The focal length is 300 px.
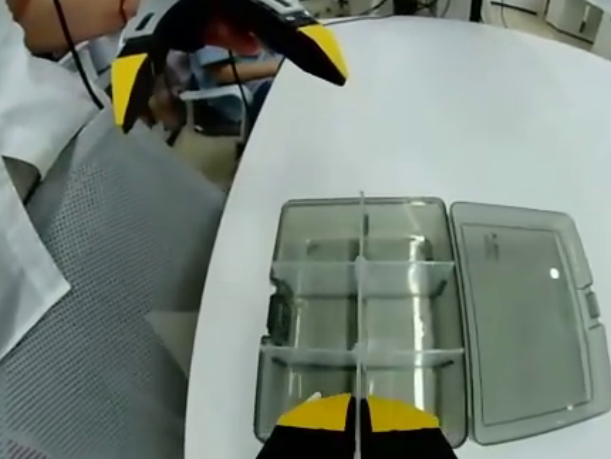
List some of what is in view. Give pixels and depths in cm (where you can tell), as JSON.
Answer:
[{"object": "mesh chair", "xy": [87, 384]}, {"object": "box", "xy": [269, 327], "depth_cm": 17.3}]

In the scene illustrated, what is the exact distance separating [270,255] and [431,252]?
0.428ft

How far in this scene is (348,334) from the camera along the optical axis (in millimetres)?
199

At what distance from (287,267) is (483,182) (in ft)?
0.663

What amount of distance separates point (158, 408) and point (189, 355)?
0.183 ft

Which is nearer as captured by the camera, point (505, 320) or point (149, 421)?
point (505, 320)

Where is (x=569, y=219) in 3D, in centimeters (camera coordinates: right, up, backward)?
(20.9, 1.5, -17.4)

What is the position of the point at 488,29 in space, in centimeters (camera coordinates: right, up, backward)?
(39.2, 49.4, -49.4)

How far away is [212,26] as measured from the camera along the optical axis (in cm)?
19.7

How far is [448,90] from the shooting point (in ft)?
1.132

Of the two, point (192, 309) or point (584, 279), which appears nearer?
point (584, 279)

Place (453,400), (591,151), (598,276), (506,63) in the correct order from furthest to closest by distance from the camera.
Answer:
1. (506,63)
2. (591,151)
3. (598,276)
4. (453,400)

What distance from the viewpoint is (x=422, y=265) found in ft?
0.553

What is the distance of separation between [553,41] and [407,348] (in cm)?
84.6

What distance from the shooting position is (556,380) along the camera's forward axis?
0.407 ft

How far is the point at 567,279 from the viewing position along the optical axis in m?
0.158

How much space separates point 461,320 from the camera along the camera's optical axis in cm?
15.1

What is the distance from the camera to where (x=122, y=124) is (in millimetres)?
117
